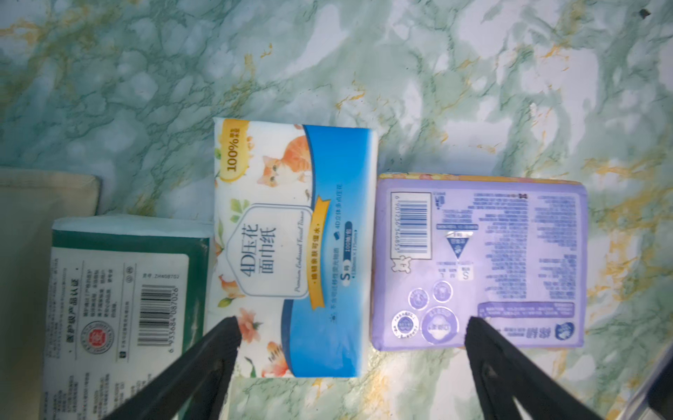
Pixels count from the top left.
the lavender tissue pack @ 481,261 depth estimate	14.0 centimeters
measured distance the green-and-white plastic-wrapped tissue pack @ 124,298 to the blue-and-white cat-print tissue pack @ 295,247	9.9 centimeters
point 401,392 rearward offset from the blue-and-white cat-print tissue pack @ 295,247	6.6 centimeters
